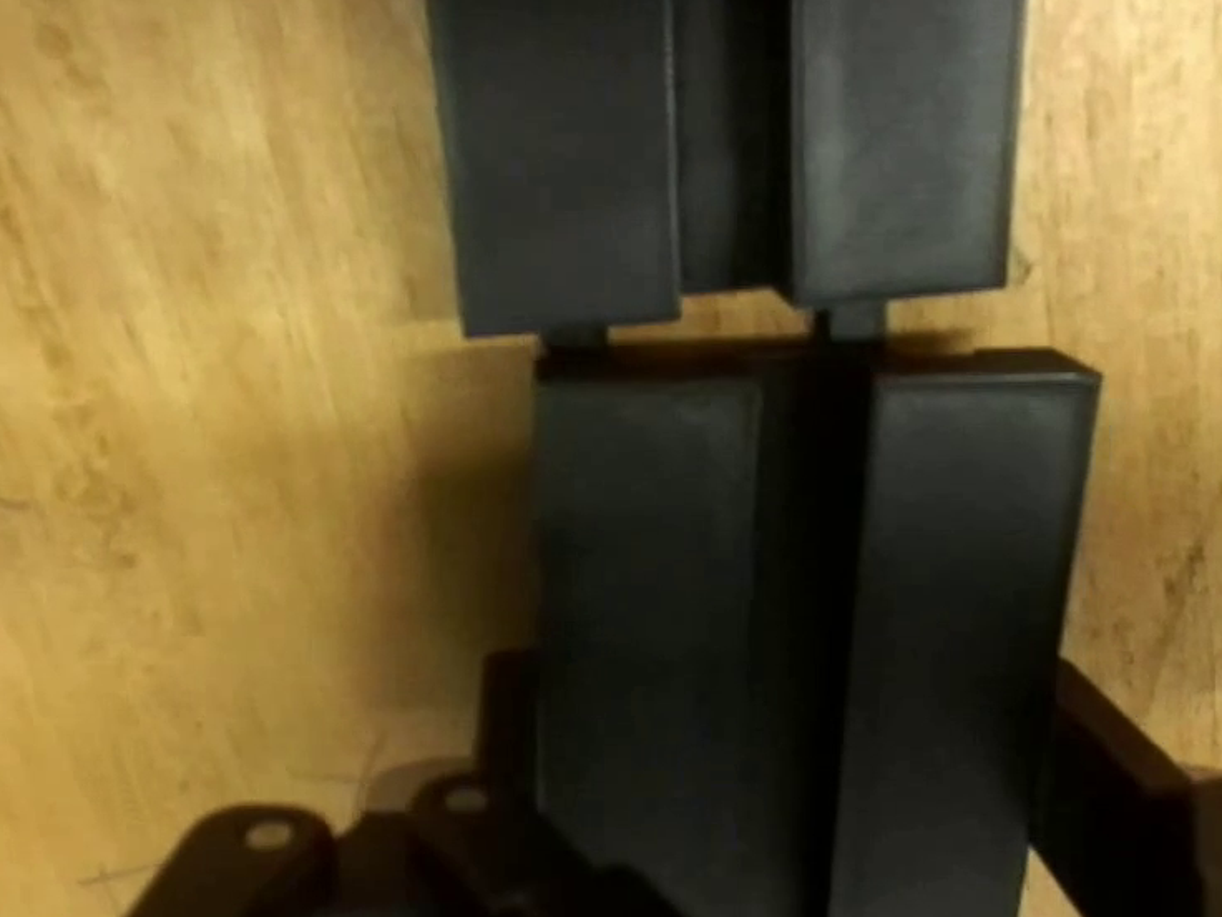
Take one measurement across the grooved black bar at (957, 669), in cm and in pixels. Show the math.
Physical size ≈ 2.4 cm
Edges: (851, 659), (1051, 678)
Apparent size = √((1051 − 851)² + (678 − 659)²) = 201 px
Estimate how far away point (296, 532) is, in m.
0.164
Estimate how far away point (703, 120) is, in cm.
13.4
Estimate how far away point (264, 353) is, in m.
0.154
